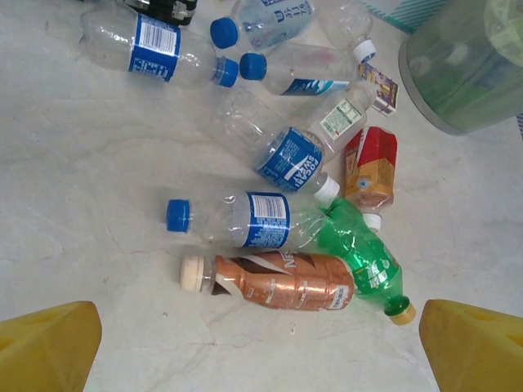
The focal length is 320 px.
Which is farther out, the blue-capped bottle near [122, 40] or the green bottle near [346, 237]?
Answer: green bottle
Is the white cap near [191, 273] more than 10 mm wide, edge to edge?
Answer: yes
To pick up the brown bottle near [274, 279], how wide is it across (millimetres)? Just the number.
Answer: 49
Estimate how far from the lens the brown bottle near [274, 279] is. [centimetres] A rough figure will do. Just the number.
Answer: 29
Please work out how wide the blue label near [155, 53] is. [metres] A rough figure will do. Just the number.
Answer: 0.04
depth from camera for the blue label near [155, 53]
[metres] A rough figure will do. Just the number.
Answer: 0.31
